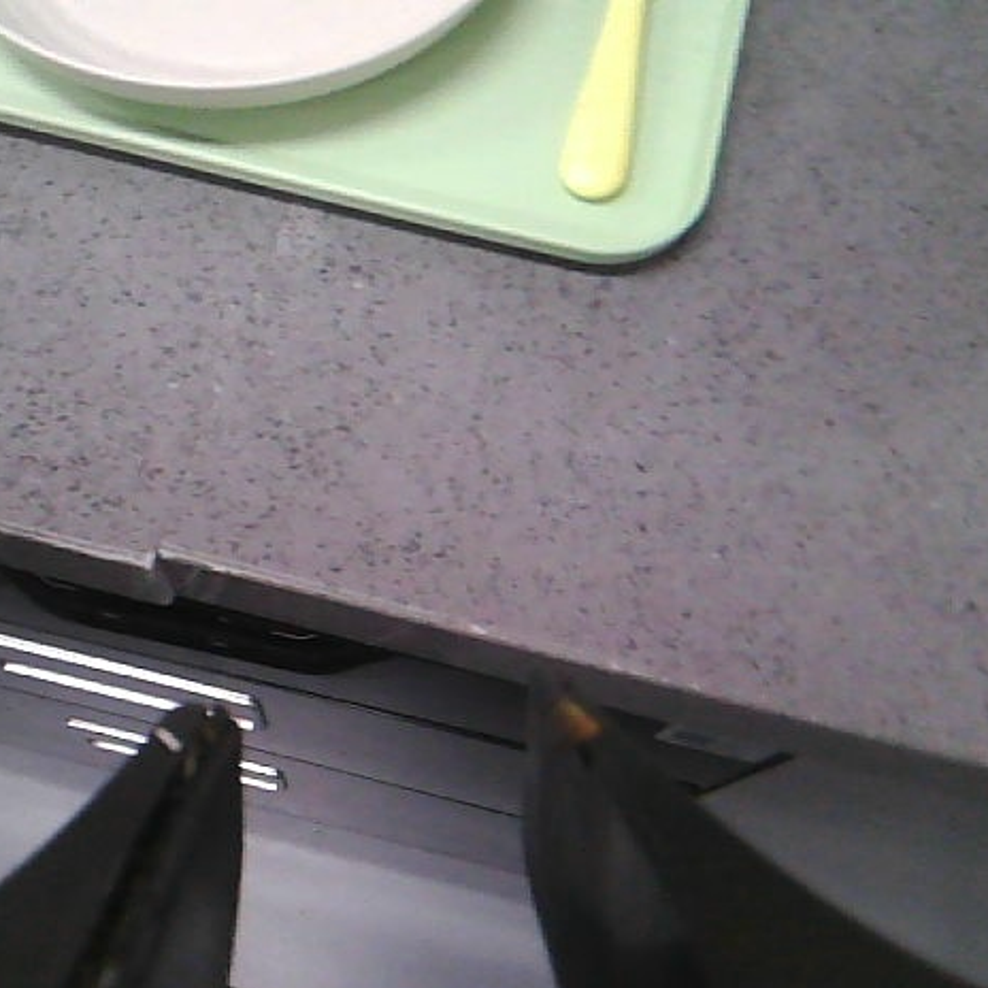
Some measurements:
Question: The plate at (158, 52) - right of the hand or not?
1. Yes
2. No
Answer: 2

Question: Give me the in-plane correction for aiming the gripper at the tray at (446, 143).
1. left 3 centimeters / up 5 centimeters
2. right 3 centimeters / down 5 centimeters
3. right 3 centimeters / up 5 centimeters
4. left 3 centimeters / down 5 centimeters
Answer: 3

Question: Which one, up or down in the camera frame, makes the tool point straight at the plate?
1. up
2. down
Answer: 1

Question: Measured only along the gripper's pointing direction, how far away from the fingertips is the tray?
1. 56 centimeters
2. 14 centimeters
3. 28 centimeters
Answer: 3

